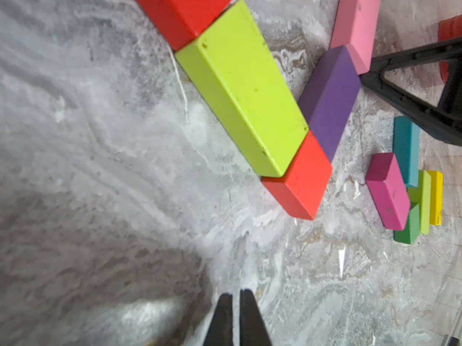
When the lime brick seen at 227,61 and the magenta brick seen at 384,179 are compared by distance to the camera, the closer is the lime brick.
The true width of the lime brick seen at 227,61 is 0.031 metres.
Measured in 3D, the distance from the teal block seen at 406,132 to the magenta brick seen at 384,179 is 0.073 metres.
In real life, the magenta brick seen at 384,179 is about 0.065 metres long.
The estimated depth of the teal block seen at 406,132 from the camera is 0.227 metres.
